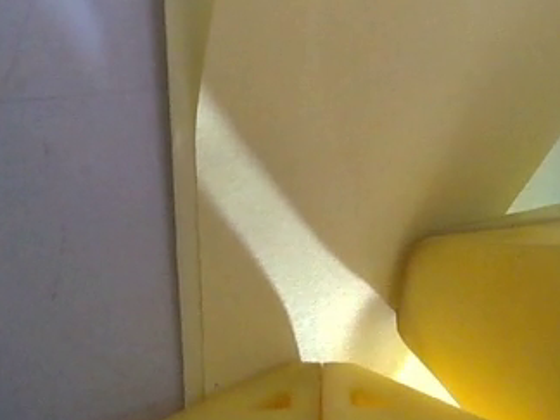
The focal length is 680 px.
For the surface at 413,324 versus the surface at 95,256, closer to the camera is the surface at 95,256.
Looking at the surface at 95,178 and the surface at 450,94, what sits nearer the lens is the surface at 95,178.
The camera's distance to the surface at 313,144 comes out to 3 inches.
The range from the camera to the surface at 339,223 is 4 inches.
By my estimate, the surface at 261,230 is 3 inches from the camera.
